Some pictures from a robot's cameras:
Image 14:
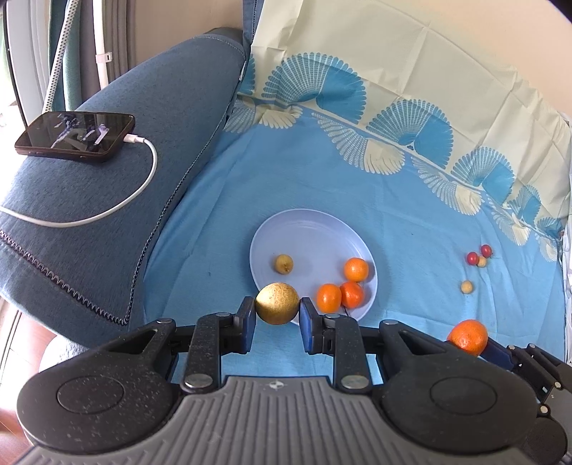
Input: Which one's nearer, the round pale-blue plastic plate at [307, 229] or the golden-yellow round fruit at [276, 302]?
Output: golden-yellow round fruit
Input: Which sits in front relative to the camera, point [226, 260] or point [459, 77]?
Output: point [226, 260]
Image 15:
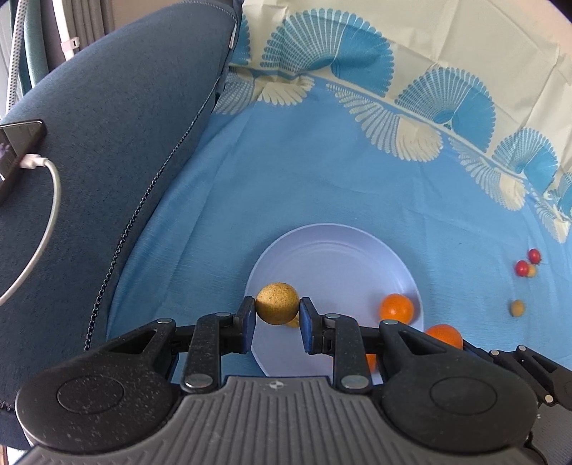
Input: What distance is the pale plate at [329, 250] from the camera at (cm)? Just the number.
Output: 28.6
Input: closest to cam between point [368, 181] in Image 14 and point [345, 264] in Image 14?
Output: point [345, 264] in Image 14
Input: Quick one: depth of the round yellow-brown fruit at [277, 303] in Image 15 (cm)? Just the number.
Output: 13.1
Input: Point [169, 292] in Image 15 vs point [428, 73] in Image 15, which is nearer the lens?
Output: point [169, 292] in Image 15
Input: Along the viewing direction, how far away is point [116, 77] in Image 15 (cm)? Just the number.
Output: 18.8
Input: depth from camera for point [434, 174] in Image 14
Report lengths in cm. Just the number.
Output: 62.5
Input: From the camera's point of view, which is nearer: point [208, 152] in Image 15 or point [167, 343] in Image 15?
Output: point [167, 343] in Image 15
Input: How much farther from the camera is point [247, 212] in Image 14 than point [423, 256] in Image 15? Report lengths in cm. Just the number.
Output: 9.7
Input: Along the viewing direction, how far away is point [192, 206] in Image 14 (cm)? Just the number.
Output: 38.9
